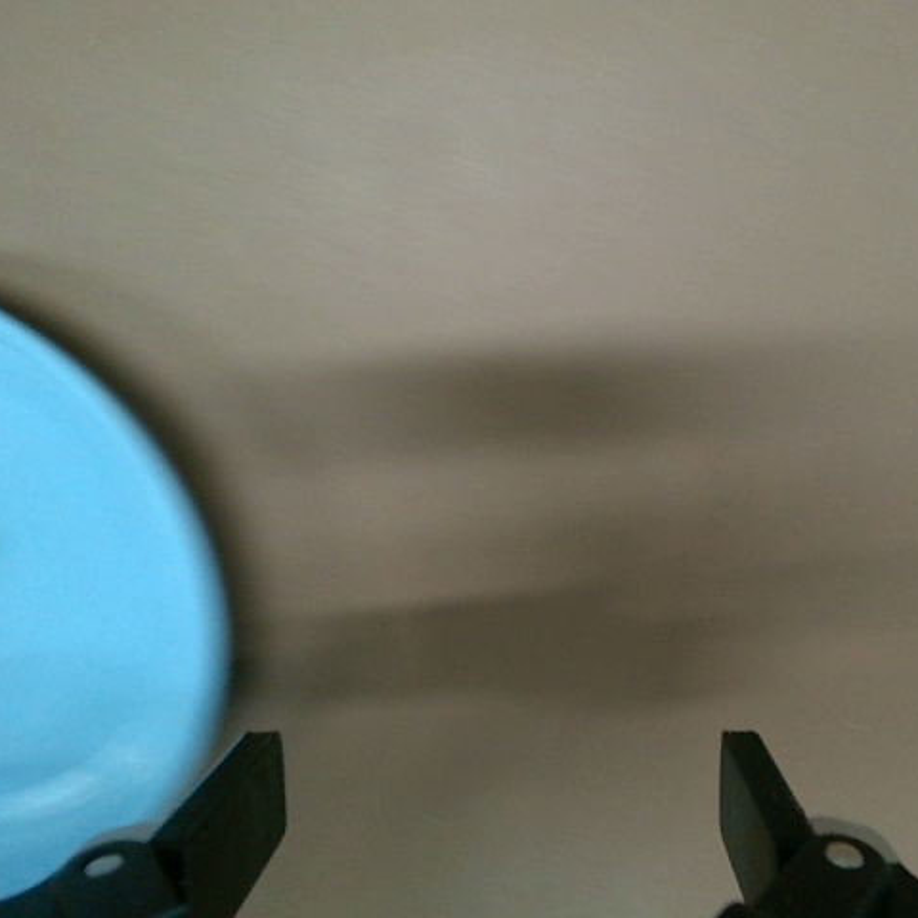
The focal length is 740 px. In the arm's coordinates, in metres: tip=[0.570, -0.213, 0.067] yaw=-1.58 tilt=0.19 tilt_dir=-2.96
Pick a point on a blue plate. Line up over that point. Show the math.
Blue plate: at (79, 612)
Where the gripper would land: (509, 600)
Gap right in the picture ≈ -0.128 m
Gap up in the picture ≈ 0.005 m
Picture right, in the arm's axes = (cos(yaw), sin(yaw)) = (cos(-1.58), sin(-1.58)) = (-0.009, -1.000)
Picture up, in the arm's axes = (-sin(yaw), cos(yaw)) = (1.000, -0.009)
Move = gap right * picture right + gap up * picture up = -0.128 * (-0.009, -1.000) + 0.005 * (1.000, -0.009) = (0.006, 0.128) m
Goal = tip + move = (0.570, -0.213) + (0.006, 0.128) = (0.576, -0.085) m
Distance to move = sqrt(0.006^2 + 0.128^2) = 0.128 m
Lined up before the move (within 0.02 m)? 0.128 >= 0.02, so no
